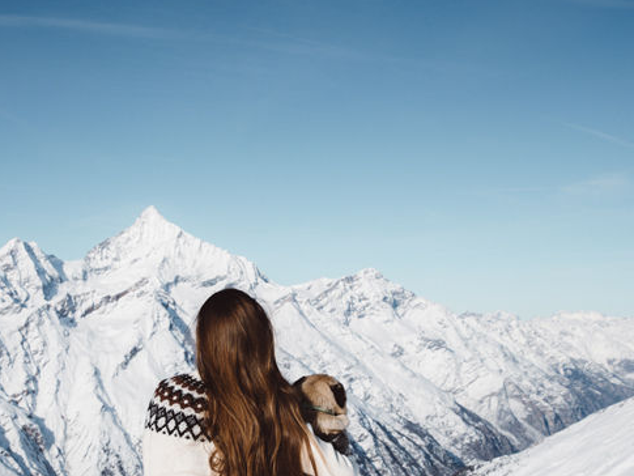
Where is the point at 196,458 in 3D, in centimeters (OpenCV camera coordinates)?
(-123, 226, 600)

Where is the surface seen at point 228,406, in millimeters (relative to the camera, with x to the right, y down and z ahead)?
(-880, 1677, 5861)

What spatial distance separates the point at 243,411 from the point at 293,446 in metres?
0.70

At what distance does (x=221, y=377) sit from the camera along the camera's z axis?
230 inches

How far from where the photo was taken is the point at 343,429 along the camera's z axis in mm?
6391

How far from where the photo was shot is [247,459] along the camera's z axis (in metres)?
5.88

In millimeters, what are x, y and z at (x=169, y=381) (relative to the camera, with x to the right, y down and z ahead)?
(-1568, 1539, 6271)

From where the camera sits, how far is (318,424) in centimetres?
629

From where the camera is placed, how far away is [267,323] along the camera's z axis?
5.97m

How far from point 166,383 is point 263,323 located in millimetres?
1284

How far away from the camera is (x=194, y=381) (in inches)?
241

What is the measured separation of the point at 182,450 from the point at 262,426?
34.2 inches

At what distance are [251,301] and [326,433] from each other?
1.66 meters

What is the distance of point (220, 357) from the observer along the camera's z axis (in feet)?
19.1

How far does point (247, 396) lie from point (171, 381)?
88 centimetres

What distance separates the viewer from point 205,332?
5953 millimetres

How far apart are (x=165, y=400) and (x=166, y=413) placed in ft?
0.43

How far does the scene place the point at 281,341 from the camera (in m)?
5.68
